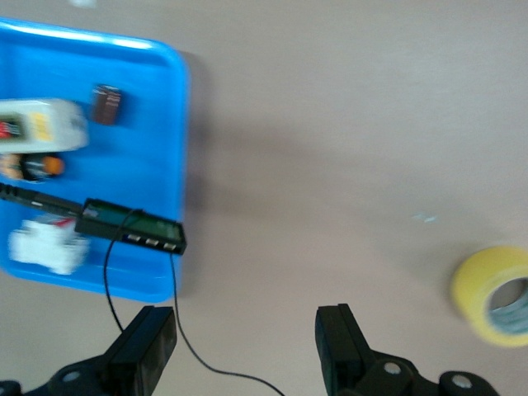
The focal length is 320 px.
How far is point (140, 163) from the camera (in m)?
0.411
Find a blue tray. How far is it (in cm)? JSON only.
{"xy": [130, 165], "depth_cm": 41.4}
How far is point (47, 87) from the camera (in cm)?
39.4
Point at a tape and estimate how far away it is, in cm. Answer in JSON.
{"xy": [496, 266], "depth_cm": 37.7}
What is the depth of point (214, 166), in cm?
40.3
